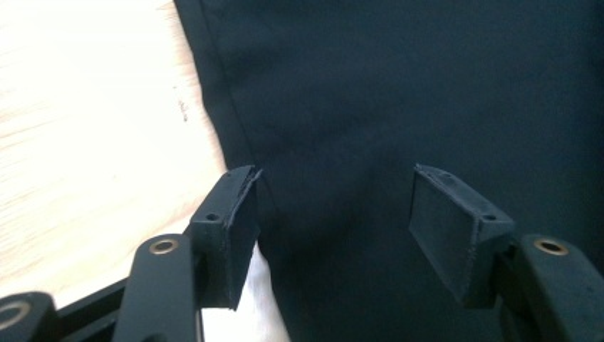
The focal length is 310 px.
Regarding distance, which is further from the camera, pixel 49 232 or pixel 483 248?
pixel 49 232

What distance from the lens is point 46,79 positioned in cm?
19.0

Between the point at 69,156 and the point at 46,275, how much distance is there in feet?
0.203

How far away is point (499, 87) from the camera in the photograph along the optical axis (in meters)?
0.174

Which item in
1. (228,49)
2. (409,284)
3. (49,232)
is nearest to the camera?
(409,284)

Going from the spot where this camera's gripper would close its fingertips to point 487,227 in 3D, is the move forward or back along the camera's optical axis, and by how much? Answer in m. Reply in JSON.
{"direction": "back", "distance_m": 0.045}

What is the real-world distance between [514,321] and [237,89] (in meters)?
0.158

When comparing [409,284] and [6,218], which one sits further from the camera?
[6,218]

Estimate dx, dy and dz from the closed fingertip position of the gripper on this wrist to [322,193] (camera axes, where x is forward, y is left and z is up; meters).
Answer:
(0.023, 0.001, -0.002)

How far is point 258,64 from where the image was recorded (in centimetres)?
18.1

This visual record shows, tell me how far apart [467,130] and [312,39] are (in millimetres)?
105

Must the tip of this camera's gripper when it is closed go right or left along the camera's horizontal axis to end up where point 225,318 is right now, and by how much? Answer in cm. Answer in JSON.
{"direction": "left", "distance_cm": 4.0}

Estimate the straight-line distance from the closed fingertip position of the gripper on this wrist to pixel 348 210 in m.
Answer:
0.022

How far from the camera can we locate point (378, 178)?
0.477 ft

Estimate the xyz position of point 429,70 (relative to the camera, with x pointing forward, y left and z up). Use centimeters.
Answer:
(17.9, -7.4, 5.9)

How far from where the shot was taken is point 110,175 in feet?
0.507

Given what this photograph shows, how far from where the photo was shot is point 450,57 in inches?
7.20

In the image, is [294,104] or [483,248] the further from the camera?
[294,104]

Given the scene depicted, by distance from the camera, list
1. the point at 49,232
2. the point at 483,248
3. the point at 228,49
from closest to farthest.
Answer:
the point at 483,248 < the point at 49,232 < the point at 228,49

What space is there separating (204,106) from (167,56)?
51mm

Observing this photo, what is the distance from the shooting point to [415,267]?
116mm

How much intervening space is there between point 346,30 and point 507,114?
0.105 meters

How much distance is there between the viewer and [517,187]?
0.481 ft

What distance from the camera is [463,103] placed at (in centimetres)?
17.0

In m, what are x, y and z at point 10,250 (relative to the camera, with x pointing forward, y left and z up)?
(0.138, 0.131, -0.035)

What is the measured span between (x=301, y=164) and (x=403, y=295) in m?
0.072

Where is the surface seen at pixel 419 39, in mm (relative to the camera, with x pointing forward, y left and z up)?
(189, -72, 81)
